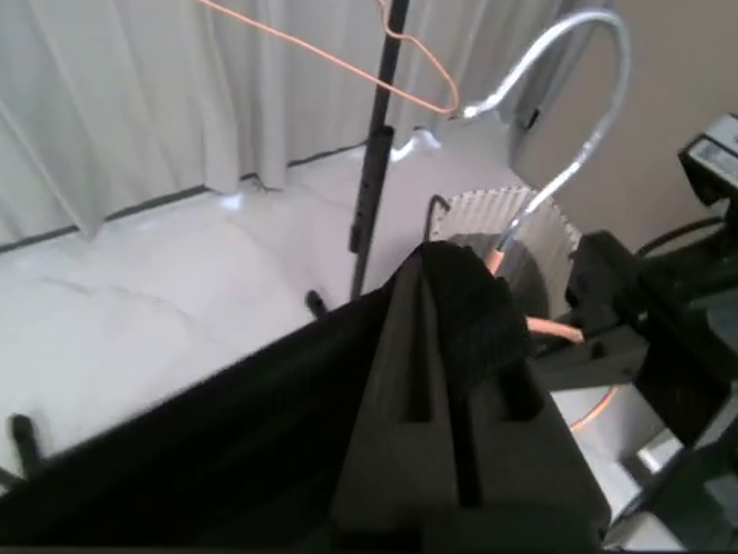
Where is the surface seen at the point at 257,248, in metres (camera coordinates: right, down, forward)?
(-0.329, -0.084, 1.521)

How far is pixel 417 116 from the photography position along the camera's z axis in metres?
1.851

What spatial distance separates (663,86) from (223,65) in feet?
4.043

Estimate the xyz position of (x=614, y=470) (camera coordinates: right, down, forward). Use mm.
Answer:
(637, 502, 1265)

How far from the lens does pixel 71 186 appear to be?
4.375ft

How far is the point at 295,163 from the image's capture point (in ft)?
5.729

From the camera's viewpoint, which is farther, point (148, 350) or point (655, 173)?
point (655, 173)

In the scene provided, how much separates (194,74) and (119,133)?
25.2 centimetres

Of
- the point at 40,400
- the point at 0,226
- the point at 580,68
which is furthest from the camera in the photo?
the point at 580,68

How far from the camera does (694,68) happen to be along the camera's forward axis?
1.329 meters

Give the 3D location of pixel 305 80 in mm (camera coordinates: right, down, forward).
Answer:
(-185, -574, 1485)

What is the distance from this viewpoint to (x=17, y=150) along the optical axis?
1.234 meters

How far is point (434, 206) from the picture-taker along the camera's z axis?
0.996 m

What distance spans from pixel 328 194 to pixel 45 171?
2.575ft

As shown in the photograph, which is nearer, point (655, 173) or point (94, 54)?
point (94, 54)

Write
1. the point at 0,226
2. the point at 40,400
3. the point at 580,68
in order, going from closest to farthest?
the point at 40,400, the point at 0,226, the point at 580,68

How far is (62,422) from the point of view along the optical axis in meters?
1.157

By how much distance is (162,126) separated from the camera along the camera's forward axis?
4.664ft

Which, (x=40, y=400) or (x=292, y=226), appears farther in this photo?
(x=292, y=226)

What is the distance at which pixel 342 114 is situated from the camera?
1674 millimetres

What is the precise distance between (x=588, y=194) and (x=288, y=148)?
1.032 meters

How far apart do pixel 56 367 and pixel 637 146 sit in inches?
67.73

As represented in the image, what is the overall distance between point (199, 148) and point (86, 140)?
29.5cm
